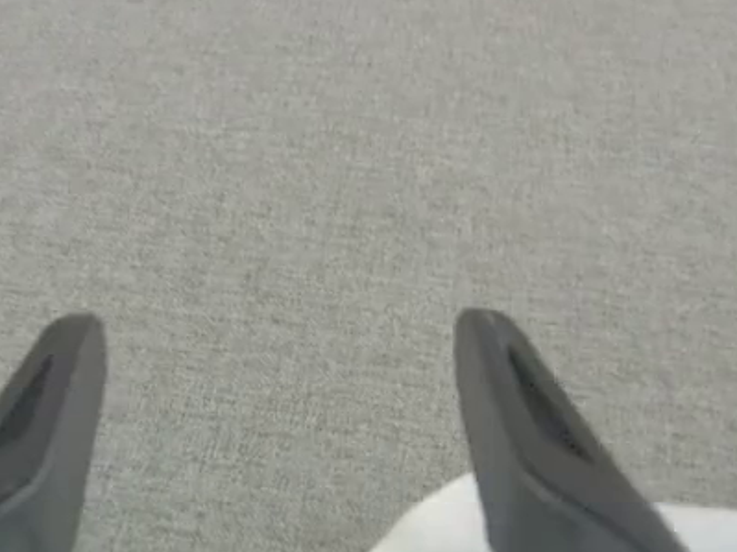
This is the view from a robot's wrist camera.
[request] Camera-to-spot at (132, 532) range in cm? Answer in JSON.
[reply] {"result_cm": 16.9}
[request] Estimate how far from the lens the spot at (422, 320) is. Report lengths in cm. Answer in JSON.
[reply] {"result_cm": 20.5}
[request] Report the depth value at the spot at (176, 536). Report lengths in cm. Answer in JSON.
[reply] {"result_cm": 16.9}
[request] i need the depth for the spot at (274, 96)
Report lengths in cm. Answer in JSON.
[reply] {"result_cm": 25.8}
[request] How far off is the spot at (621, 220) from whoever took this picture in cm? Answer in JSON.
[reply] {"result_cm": 22.9}
